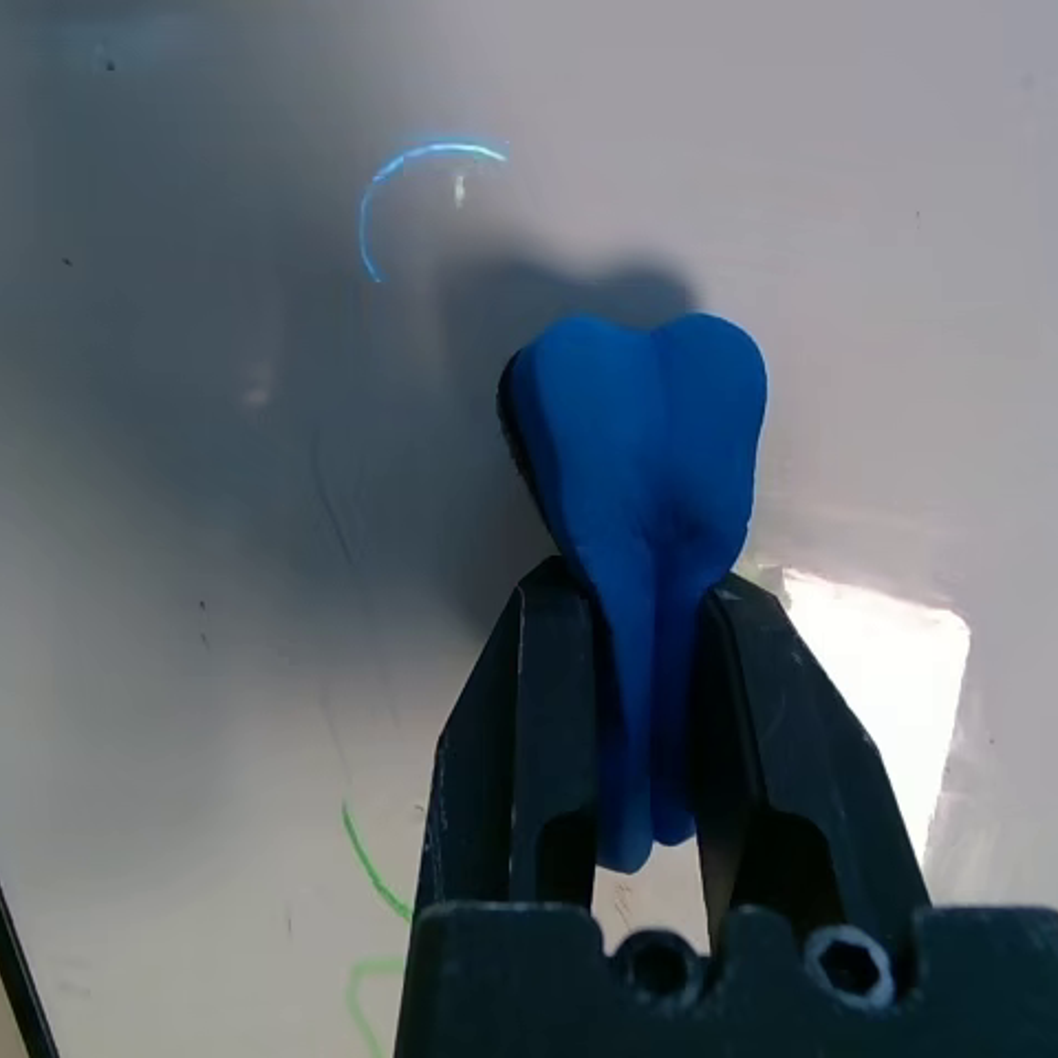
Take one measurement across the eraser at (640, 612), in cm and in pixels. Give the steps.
True size ≈ 7.0 cm
Opposite edges: (630, 327), (649, 847)
Apparent size = √((649 - 630)² + (847 - 327)²) = 520 px
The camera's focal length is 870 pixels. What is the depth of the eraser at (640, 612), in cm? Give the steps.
Distance from the camera = focal length · true size / apparent size = 870 · 7.0 / 520 = 11.7 cm
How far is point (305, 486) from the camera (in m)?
0.14
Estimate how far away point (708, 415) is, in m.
0.11
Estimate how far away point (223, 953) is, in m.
0.16
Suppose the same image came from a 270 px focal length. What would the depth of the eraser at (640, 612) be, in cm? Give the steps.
Distance from the camera = focal length · true size / apparent size = 270 · 7.0 / 520 = 3.6 cm
